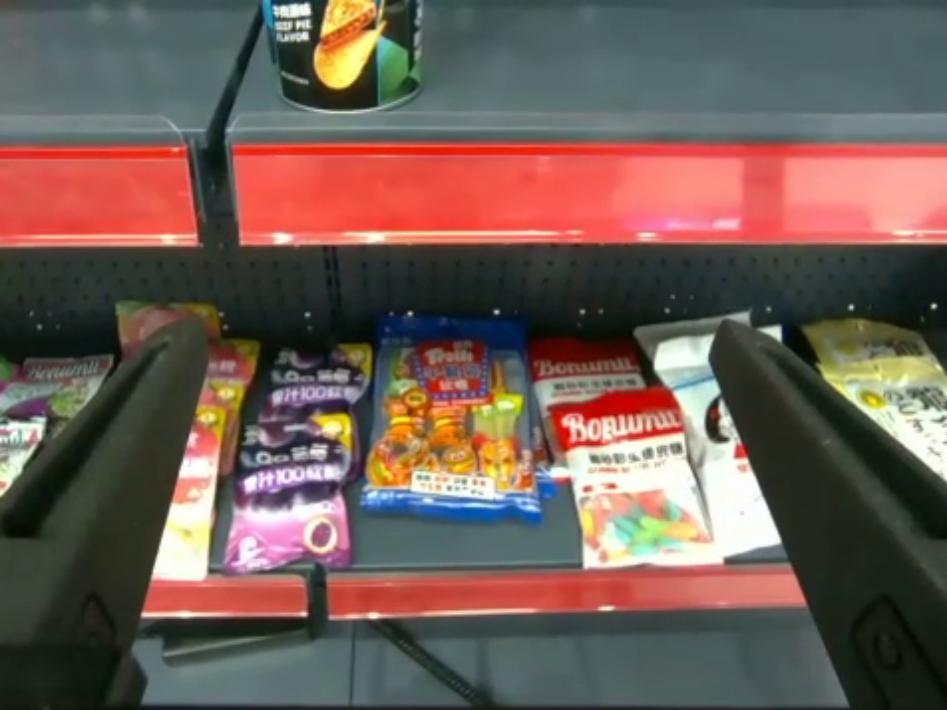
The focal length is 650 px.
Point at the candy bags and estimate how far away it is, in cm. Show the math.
Position in the image: (446, 406)
Edge pixels: (375, 413), (530, 421)
Span in the image = sqrt((530 - 375)^2 + (421 - 413)^2) = 155 px
Real span: about 15.0 cm
Depth = focal length * real span / span in the image = 650 * 15.0 / 155 = 62.9 cm
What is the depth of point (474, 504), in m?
0.57
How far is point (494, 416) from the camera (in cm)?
62.8
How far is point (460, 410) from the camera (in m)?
0.63
